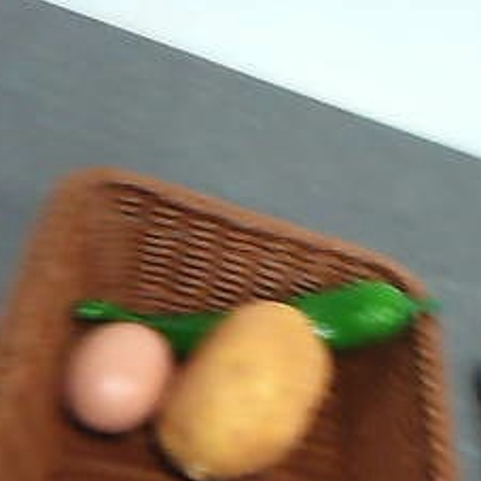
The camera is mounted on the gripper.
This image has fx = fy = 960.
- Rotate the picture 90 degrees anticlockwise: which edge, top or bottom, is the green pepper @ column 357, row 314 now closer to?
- Top
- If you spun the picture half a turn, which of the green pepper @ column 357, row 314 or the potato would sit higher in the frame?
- The potato
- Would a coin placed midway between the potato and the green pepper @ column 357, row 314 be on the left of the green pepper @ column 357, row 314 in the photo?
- Yes
